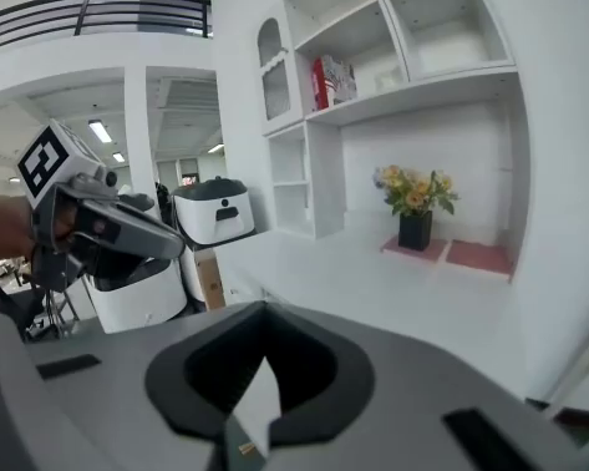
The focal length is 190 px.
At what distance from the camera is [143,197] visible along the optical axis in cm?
93.2

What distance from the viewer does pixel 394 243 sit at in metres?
0.682

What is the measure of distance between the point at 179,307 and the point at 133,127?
5.373 feet

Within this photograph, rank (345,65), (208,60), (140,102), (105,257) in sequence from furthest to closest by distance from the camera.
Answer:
1. (208,60)
2. (140,102)
3. (345,65)
4. (105,257)

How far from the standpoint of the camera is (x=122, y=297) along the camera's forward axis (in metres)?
0.810

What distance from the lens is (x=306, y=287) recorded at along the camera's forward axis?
512mm

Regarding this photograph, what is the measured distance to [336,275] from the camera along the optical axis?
55.2 centimetres

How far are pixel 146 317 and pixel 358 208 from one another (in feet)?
4.552

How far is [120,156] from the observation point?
287.8 centimetres

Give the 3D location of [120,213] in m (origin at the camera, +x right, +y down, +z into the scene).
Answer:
(-0.172, -0.018, 0.140)

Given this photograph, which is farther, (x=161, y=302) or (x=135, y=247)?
(x=161, y=302)

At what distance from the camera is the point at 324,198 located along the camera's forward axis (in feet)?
2.729

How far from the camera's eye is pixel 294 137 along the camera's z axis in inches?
36.34

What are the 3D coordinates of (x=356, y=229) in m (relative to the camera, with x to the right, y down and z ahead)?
(0.305, -0.024, 0.911)

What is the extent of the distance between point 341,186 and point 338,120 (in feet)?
1.034

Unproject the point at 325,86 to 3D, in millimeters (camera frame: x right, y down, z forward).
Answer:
(143, -596, 626)

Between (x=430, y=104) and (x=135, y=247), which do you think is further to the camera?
(x=430, y=104)

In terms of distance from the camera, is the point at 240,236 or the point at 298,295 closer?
the point at 298,295

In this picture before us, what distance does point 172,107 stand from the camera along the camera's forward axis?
2.205 meters

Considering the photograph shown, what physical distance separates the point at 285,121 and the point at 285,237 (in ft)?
1.775

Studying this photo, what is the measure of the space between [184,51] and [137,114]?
914 millimetres

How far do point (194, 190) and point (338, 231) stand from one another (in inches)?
36.69

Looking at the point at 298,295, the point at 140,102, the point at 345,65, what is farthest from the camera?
the point at 140,102
